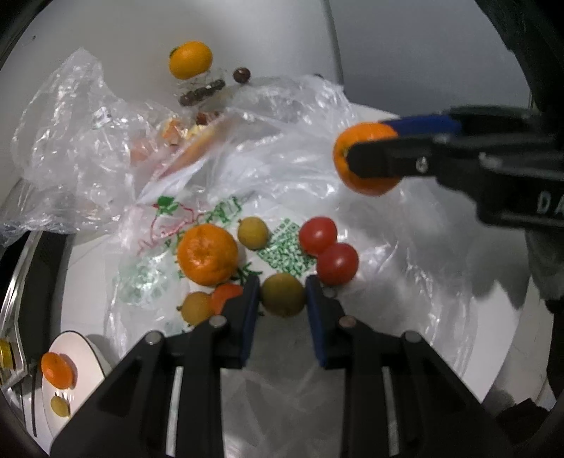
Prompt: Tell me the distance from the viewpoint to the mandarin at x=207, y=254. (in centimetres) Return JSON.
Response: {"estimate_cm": 13.3}

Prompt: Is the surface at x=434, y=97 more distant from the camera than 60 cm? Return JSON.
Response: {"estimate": false}

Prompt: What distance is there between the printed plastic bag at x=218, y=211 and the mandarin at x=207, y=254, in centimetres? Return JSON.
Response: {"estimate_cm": 7.8}

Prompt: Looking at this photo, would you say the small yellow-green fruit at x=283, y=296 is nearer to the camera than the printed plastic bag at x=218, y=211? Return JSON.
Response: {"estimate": true}

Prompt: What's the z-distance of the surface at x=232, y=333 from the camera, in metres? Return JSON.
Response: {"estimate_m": 0.074}

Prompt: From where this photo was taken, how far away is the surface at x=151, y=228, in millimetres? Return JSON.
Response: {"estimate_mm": 176}

